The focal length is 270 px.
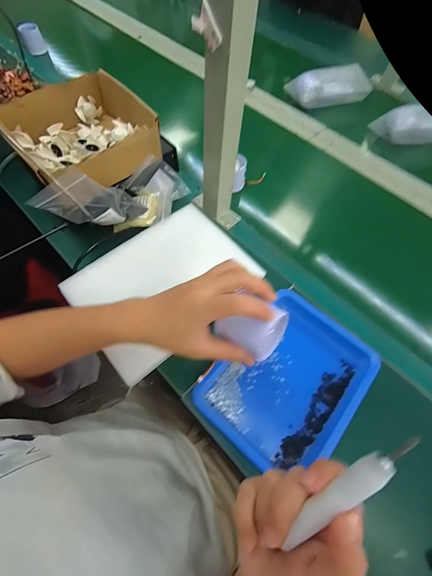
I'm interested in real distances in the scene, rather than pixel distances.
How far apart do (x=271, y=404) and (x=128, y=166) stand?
433 millimetres

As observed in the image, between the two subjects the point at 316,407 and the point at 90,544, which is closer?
the point at 90,544

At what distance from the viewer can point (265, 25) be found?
3.479 ft

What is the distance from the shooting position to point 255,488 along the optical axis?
19.3cm

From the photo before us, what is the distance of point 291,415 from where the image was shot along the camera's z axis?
1.158 ft

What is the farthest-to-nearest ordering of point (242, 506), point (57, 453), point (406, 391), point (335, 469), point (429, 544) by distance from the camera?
point (406, 391)
point (429, 544)
point (57, 453)
point (242, 506)
point (335, 469)

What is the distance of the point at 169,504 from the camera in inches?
11.93

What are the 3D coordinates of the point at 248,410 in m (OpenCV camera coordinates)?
(0.044, 0.164, 0.355)

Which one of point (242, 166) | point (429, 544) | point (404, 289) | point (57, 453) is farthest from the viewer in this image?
point (404, 289)

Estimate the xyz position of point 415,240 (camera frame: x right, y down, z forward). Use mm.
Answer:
(508, -121, 674)

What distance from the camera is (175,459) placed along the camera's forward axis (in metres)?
0.390

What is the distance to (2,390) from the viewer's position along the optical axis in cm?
28.0

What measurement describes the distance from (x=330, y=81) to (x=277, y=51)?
2.023ft

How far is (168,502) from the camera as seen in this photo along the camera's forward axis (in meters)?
0.304

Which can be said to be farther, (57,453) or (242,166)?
(242,166)

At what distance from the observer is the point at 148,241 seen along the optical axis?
0.448m

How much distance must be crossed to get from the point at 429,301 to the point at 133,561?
774 mm

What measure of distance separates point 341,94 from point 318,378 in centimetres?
74.8

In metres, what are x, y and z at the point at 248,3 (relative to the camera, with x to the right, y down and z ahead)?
(0.031, -0.274, 0.256)

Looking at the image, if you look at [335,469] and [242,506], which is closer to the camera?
[335,469]

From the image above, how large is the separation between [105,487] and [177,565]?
10.1 centimetres

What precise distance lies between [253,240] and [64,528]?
435 mm

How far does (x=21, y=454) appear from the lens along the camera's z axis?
21.7 cm
